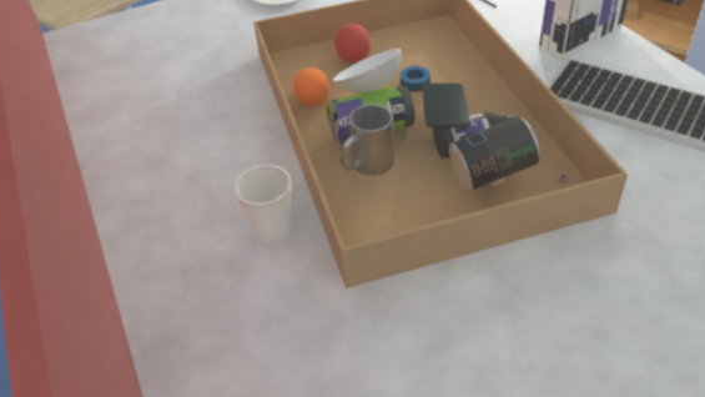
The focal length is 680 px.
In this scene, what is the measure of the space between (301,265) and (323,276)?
0.038 metres

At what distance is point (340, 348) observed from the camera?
32.91 inches

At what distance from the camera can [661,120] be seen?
3.528 feet

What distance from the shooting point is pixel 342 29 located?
123.0 centimetres

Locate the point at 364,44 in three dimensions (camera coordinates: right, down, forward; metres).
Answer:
(0.023, -0.281, 1.225)

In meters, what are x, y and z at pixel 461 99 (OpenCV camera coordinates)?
(0.175, -0.160, 1.086)

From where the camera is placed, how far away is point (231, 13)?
56.60 inches

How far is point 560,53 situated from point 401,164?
403 mm

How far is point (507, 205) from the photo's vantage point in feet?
2.905

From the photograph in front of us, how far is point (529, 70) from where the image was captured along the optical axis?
1094mm

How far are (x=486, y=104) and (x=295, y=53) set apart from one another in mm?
391

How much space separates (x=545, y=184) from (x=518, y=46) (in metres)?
0.378

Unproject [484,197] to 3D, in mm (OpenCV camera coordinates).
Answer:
(194, -1, 998)

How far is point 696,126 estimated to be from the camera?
1060 millimetres

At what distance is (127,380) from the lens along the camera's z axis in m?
0.719

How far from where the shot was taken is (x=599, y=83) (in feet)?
3.787
